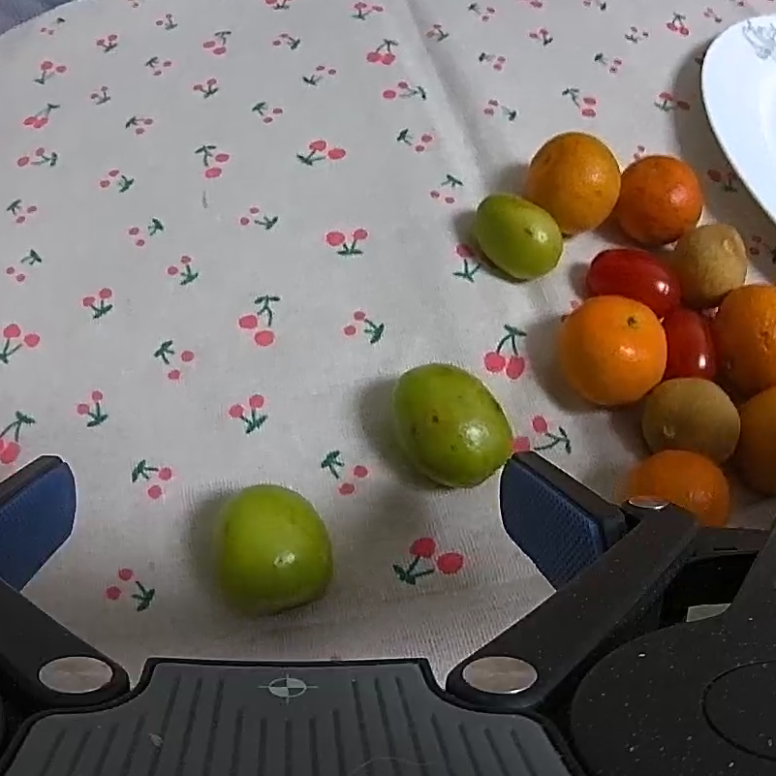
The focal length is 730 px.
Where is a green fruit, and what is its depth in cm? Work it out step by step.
Pixel: (274, 551)
Endpoints: (219, 549), (331, 549)
Span in the image = 331 − 219 = 112 px
Actual span ≈ 2.7 cm
Depth = focal length × actual span ÷ span in the image = 730 × 2.7 ÷ 112 = 17.6 cm
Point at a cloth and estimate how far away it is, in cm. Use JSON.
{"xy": [192, 164], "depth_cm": 27.9}
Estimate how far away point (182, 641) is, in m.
0.172
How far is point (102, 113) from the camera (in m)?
0.303
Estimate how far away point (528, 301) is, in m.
0.223
